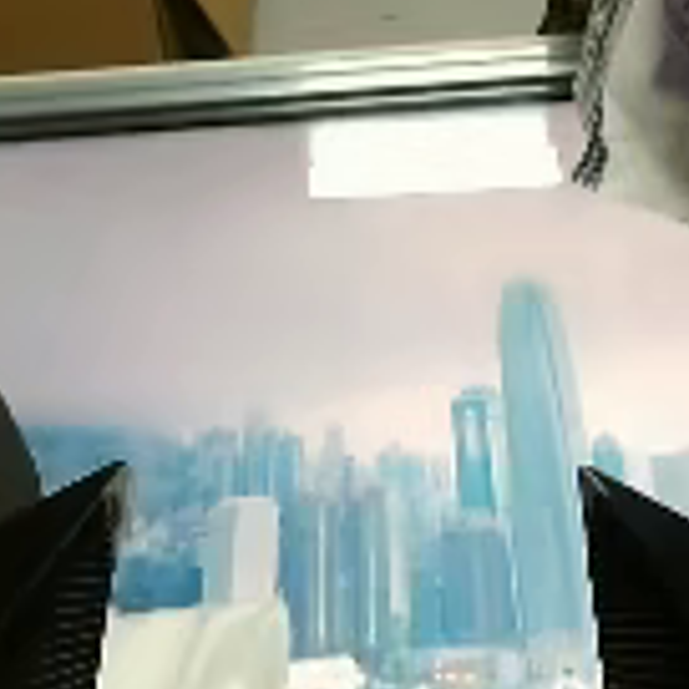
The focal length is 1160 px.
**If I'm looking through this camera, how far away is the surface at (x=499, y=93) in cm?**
98.4 centimetres

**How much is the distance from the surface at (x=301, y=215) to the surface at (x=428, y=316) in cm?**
15.4 centimetres

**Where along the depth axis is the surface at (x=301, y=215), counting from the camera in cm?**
95.0 centimetres

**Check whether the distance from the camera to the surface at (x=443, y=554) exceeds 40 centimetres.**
Yes

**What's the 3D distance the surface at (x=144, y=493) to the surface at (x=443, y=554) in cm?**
20.3 centimetres

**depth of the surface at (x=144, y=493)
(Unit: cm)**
77.1 centimetres

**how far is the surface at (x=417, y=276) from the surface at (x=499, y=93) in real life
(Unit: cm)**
19.7 centimetres

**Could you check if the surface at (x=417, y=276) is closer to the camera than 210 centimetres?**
Yes

